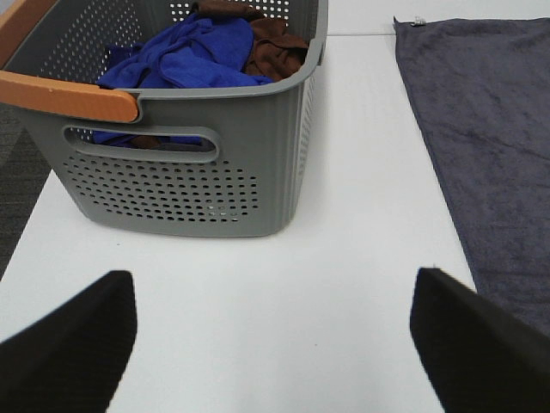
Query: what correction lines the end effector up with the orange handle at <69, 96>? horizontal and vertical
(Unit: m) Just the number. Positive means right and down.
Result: (-0.135, -0.027)
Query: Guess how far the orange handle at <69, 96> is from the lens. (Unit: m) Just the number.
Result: 0.290
